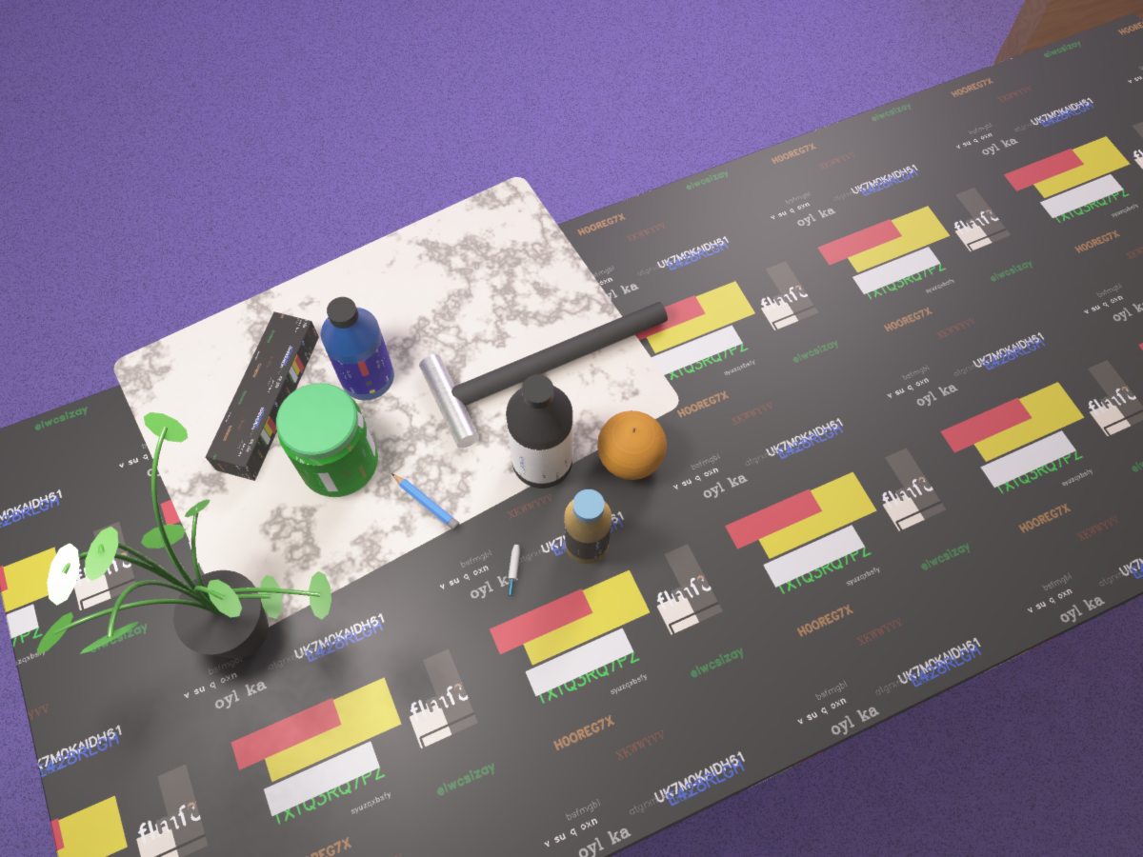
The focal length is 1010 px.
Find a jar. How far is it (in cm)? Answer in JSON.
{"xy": [327, 439], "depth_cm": 99.0}
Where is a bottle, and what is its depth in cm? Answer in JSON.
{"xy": [587, 527], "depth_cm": 97.2}
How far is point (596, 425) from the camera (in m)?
1.124
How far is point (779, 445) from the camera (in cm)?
111.4
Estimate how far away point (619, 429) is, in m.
1.048
